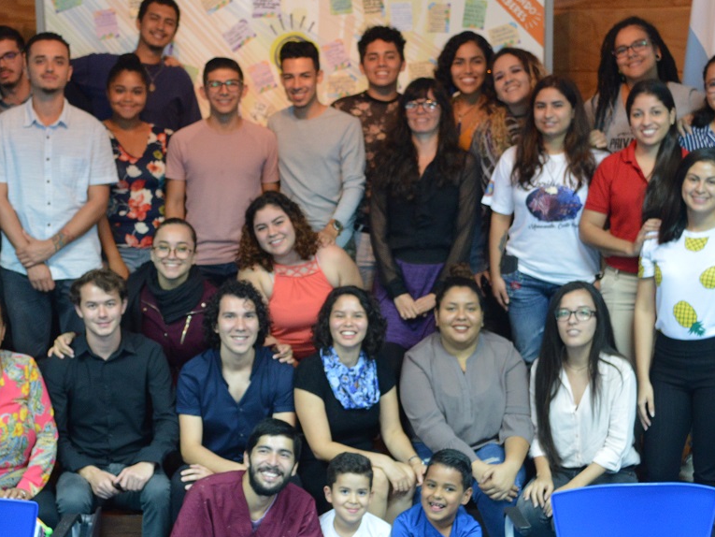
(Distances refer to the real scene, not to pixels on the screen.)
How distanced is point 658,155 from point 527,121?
523 mm

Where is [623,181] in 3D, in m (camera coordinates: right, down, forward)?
(0.95, -0.31, 4.38)

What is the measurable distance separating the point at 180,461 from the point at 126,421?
29cm

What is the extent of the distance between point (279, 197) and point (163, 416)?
0.94 meters

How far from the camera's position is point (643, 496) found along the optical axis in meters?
3.30

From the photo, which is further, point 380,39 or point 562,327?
point 380,39

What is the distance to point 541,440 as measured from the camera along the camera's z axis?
4.22 meters

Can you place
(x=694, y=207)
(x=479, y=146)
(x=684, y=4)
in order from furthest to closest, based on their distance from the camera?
(x=684, y=4)
(x=479, y=146)
(x=694, y=207)

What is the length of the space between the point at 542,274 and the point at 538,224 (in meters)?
0.19

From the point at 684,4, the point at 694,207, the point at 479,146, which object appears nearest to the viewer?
the point at 694,207

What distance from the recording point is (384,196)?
476 centimetres

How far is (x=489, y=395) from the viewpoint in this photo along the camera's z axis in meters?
4.27

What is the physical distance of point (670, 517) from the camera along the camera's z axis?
3.32m

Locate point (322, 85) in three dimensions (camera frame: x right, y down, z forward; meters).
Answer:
(-0.18, -0.96, 6.31)

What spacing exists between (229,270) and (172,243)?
1.71ft

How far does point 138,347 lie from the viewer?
4.26 m

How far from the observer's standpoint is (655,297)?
13.9ft

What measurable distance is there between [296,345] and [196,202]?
0.78m

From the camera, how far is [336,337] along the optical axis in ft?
13.8

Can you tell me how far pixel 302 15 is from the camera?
20.3ft

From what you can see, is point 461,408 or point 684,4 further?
point 684,4

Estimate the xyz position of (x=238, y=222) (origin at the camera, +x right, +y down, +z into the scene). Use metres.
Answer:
(-0.49, -0.19, 4.87)
